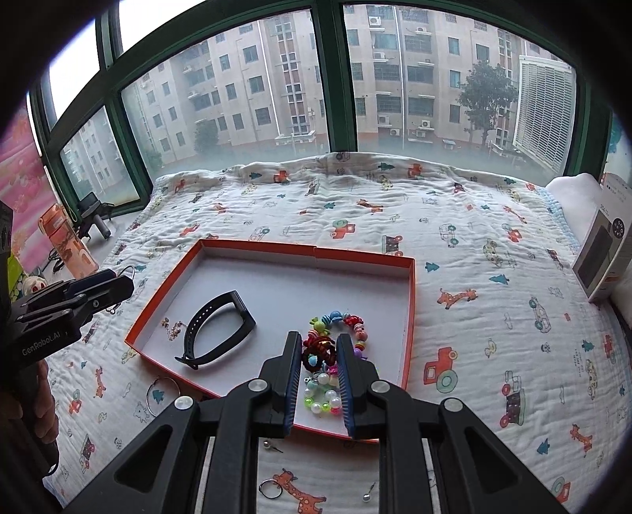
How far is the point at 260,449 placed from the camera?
160mm

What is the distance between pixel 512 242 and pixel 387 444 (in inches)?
14.80

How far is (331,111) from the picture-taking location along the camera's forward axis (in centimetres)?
38.4

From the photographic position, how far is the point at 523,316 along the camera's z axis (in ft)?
0.67

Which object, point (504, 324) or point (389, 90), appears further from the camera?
point (389, 90)

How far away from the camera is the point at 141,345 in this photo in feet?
0.78

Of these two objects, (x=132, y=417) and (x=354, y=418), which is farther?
(x=132, y=417)

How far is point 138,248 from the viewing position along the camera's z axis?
414 mm

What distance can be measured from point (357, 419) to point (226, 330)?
8.50 inches

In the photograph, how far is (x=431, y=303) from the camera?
24.4 centimetres

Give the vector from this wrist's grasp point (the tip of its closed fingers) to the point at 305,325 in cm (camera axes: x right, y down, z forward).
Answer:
(-1.3, 1.7, 11.6)

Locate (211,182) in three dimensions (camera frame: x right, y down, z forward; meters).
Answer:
(-0.252, -0.217, 0.510)

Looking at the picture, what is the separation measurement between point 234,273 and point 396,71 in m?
0.47

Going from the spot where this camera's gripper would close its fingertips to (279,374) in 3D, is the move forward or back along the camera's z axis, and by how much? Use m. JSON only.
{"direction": "back", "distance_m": 0.042}

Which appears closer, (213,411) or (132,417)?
(213,411)

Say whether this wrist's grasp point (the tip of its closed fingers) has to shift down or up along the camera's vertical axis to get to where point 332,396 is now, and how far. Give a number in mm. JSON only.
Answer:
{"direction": "down", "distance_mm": 63}

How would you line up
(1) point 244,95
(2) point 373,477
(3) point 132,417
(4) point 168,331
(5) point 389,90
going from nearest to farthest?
1. (2) point 373,477
2. (3) point 132,417
3. (4) point 168,331
4. (5) point 389,90
5. (1) point 244,95

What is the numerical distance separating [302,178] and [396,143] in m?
0.21

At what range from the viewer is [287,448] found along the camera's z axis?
0.525 feet

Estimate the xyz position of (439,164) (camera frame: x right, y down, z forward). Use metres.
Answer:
(0.254, -0.228, 0.424)

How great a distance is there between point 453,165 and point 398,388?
531mm

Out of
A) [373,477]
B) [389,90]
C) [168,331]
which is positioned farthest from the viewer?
[389,90]

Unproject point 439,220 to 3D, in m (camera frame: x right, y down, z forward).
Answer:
(0.191, -0.084, 0.339)

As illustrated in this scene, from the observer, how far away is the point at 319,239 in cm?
34.2

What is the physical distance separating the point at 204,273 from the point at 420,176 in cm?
42.8

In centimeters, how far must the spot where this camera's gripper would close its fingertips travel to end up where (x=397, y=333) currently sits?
12.4

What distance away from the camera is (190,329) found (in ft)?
0.79
